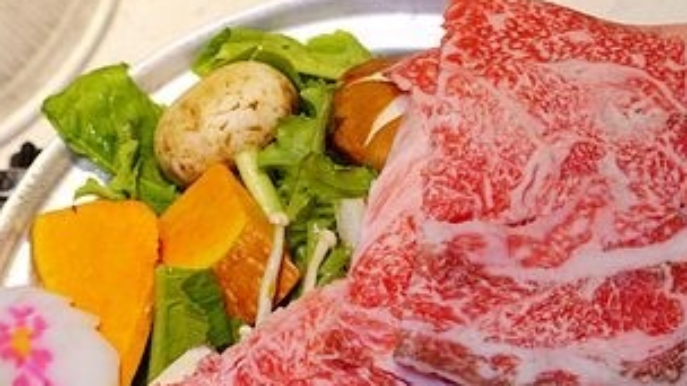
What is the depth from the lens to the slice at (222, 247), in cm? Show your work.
Edge pixels: (184, 190), (280, 300)
True span across the view ≈ 4.0 cm
Span in the image = √((280 - 184)² + (300 - 190)²) = 146 px
Focal length ≈ 1760 px
Depth = focal length × true span / span in the image = 1760 × 4.0 / 146 = 48.2 cm
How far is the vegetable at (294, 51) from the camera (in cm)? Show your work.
Edge pixels: (199, 51), (372, 56)
True span across the view ≈ 4.9 cm
Span in the image = √((372 - 199)² + (56 - 51)²) = 173 px
Depth = focal length × true span / span in the image = 1760 × 4.9 / 173 = 49.8 cm
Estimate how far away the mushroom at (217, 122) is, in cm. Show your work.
Edge pixels: (154, 154), (293, 84)
True span across the view ≈ 4.3 cm
Span in the image = √((293 - 154)² + (154 - 84)²) = 156 px
Depth = focal length × true span / span in the image = 1760 × 4.3 / 156 = 48.5 cm
